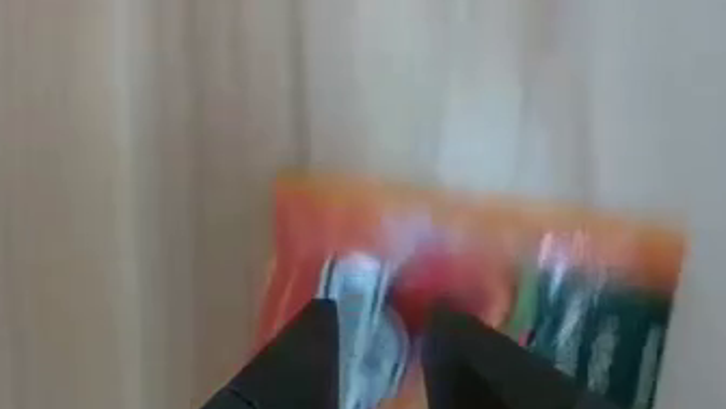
### Estimate depth: the point at (536, 208).
5.2 inches

### What's the camera's distance to the point at (621, 195)?
5.3 inches

### Is the point at (180, 368) out past 2 inches from the camera?
yes

